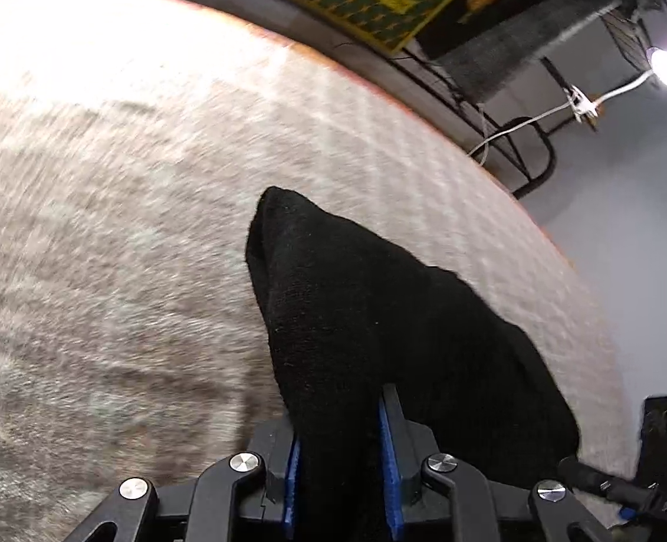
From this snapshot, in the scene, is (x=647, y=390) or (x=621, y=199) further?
(x=621, y=199)

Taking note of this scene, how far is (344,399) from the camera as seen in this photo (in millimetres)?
101

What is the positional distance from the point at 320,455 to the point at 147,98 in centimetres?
23.9

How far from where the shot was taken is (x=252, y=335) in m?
0.177

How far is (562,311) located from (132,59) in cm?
62.2

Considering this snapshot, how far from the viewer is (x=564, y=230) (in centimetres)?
137.8

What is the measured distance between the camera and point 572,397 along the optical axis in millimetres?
395

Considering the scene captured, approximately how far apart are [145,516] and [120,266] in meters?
0.129

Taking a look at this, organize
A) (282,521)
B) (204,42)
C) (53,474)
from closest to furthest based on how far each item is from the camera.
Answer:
1. (282,521)
2. (53,474)
3. (204,42)

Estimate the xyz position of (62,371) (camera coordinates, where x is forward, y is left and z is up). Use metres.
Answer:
(0.118, 0.115, -0.040)

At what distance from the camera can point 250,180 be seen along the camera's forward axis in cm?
22.7

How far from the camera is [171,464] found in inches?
4.97

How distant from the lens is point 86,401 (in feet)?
0.388

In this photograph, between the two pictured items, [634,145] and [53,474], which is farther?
[634,145]

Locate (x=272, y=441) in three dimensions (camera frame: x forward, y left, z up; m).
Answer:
(0.086, 0.016, -0.044)

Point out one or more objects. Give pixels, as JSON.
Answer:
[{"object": "lamp", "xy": [666, 66]}, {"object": "black garment", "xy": [369, 330]}]

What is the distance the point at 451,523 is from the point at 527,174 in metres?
1.356

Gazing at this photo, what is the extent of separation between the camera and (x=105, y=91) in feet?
0.616
